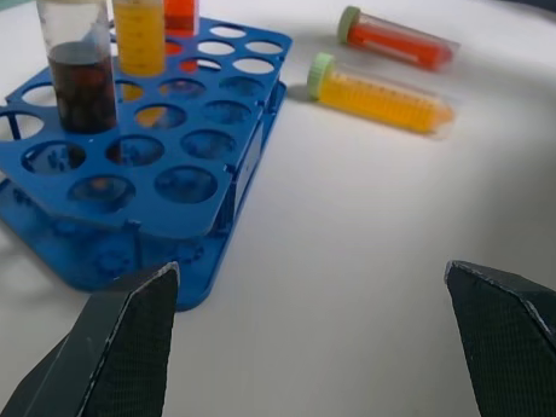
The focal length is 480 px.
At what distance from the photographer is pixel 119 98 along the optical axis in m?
0.264

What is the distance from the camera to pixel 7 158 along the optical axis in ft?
0.675

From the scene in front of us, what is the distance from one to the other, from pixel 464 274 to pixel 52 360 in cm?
7.7

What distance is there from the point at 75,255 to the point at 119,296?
0.154m

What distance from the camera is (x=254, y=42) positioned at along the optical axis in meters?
0.341

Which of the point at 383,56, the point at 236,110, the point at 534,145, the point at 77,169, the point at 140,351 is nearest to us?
the point at 140,351

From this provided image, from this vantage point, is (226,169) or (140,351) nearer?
(140,351)

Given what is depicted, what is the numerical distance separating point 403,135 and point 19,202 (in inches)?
10.11

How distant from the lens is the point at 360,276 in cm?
24.0

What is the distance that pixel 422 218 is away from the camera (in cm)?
28.4

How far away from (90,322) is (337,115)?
0.320 metres

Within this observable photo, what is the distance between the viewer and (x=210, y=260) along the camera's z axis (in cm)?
22.4

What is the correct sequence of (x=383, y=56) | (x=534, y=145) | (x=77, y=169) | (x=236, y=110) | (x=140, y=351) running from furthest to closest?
(x=383, y=56) > (x=534, y=145) > (x=236, y=110) > (x=77, y=169) > (x=140, y=351)

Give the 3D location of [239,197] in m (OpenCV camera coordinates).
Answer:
(-0.020, -0.005, 0.253)

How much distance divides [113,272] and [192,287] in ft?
0.118

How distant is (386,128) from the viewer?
1.190 ft

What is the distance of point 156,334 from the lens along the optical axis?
0.086 m

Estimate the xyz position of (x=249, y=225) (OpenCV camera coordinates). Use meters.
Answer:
(-0.015, 0.009, 0.259)

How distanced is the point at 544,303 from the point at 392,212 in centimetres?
21.2

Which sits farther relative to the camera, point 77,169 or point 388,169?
point 388,169

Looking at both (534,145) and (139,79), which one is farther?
(534,145)

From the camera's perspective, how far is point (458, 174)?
0.326m

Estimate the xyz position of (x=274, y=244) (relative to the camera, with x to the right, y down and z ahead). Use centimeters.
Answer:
(-0.2, 1.9, 24.9)
